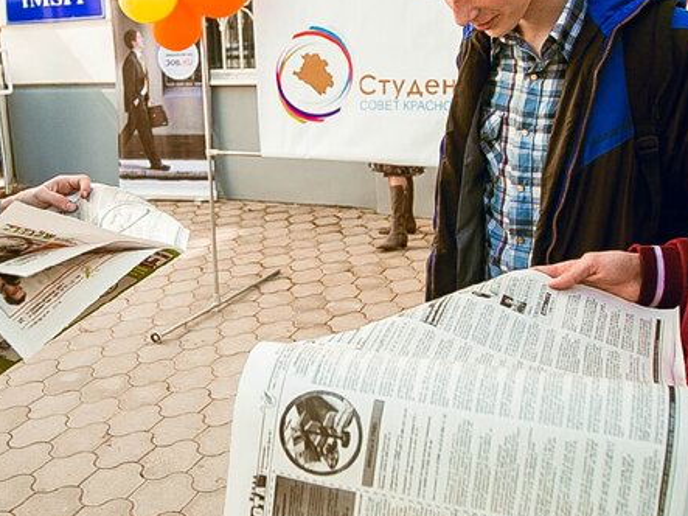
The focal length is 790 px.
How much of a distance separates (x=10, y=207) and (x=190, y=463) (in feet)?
5.86

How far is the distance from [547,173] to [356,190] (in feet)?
17.0

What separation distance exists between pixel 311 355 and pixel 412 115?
3.52 metres

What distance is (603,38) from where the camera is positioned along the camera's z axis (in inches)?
55.6

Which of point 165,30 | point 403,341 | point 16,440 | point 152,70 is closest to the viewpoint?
point 403,341

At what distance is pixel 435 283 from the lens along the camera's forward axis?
1.76 m

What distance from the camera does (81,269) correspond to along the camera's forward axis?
1188mm

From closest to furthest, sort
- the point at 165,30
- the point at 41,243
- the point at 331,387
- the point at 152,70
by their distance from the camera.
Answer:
the point at 331,387, the point at 41,243, the point at 165,30, the point at 152,70

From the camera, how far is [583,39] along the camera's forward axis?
56.4 inches

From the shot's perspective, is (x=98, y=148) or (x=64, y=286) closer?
(x=64, y=286)

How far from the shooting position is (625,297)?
1.18 meters

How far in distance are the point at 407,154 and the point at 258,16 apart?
1.15 metres

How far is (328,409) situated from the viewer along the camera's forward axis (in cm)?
76

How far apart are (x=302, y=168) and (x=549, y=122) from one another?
17.2 feet

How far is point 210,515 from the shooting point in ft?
8.66

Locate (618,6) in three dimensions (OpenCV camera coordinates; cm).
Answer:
(47, -44, 142)

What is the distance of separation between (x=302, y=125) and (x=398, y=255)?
4.15 feet

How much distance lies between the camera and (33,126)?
297 inches

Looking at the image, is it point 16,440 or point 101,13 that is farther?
point 101,13

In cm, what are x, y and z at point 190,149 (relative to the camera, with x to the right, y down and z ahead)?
(-135, -94, 671)

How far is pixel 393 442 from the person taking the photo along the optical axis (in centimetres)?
75

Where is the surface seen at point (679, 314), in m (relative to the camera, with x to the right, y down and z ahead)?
(0.44, 0.07, 1.11)

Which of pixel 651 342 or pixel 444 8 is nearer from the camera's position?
pixel 651 342
